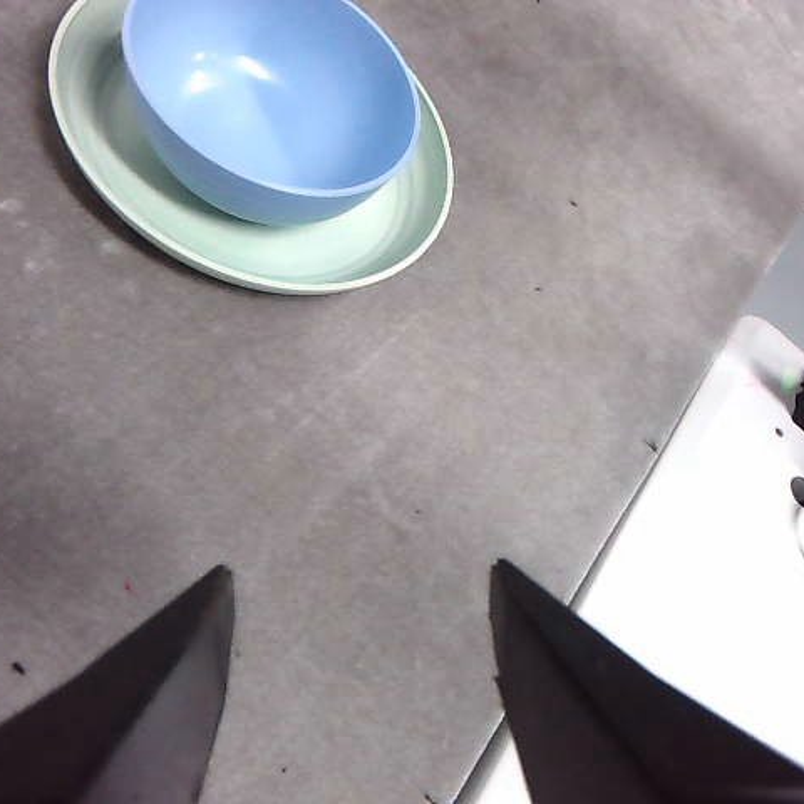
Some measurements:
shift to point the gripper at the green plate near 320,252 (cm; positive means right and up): [-2.3, +0.9]
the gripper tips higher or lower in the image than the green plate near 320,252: lower
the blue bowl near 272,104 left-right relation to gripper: left
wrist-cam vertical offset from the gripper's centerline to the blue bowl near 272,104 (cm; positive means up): +7.8
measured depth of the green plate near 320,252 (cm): 37.8
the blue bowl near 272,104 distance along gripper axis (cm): 32.6
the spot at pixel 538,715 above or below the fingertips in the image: below
